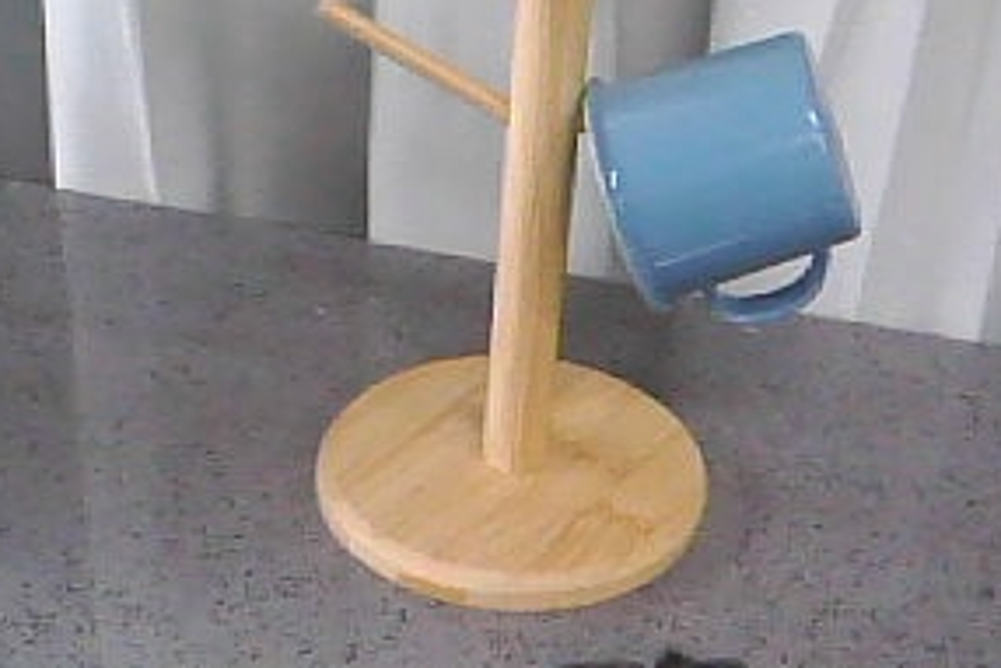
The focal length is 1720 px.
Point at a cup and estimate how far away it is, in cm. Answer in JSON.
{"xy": [719, 159], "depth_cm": 49.1}
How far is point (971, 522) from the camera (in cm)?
60.2
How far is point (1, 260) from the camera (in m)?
0.676
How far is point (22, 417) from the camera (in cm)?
59.1
